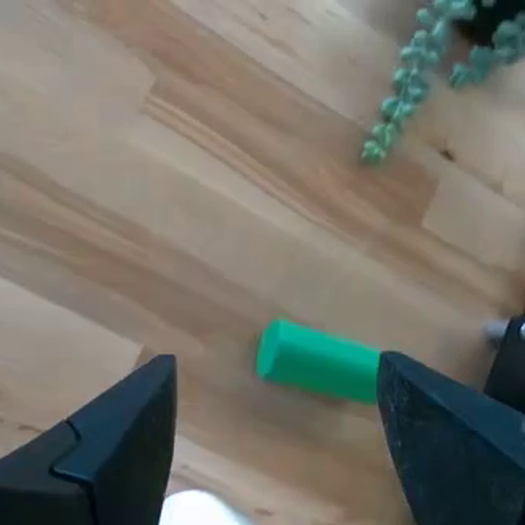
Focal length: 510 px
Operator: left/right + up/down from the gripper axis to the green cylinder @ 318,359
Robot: right 3.1 cm, down 6.8 cm
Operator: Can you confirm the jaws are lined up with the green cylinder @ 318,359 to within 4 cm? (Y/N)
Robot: N
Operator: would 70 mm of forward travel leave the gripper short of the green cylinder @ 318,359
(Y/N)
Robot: Y
